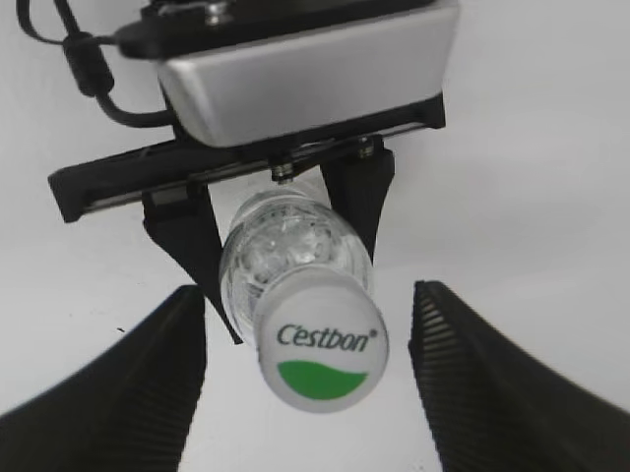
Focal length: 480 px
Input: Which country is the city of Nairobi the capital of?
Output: Nairobi is the capital of Kenya.
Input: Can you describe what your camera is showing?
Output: A clear plastic bottle with a white and green Cestbon cap is seen from above between the black fingers of a gripper, against a plain pale surface, with dark blurry shapes at the bottom edge.
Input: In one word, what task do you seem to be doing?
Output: Grasping
Input: The cap near <322, 344> is how far from the camera?
Output: 0.101m
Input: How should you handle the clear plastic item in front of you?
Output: Grip it gently but securely so the thin plastic isn't crushed.
